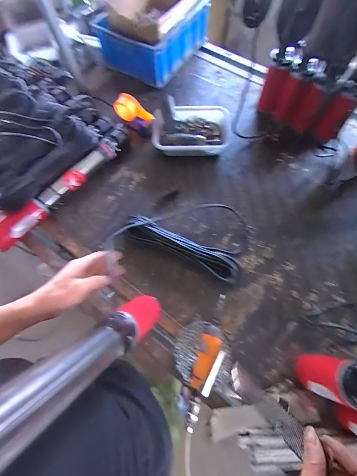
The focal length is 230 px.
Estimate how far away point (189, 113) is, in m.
0.764
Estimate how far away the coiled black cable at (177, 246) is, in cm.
66.3
